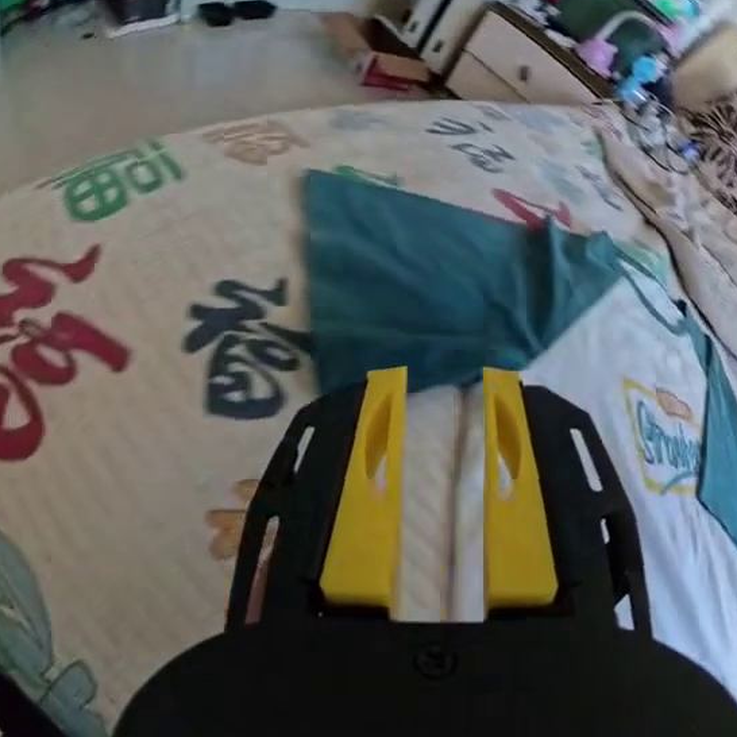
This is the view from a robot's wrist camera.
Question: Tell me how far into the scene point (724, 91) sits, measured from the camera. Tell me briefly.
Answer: Point (724, 91) lies at roughly 0.639 metres from the camera.

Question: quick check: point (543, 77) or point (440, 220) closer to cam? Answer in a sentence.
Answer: Of the two, point (543, 77) and point (440, 220), the one nearest the camera is point (440, 220).

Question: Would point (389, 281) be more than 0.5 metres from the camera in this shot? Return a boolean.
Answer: False

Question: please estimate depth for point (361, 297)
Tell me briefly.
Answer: The depth at point (361, 297) is 0.228 metres.

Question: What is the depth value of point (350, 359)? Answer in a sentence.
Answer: In this image, the depth of point (350, 359) is roughly 0.206 metres.

